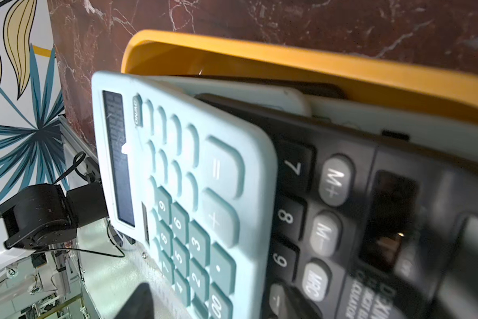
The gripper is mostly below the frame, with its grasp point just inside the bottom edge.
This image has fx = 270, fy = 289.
Determine if the end effector, advanced 86 mm along its pointing direction, would still be short of the light blue calculator located at (186, 163). Return a boolean.
false

What translation, sideways and vertical only, points the jaws at the light blue calculator located at (186, 163)?
left: 13 mm, up: 28 mm

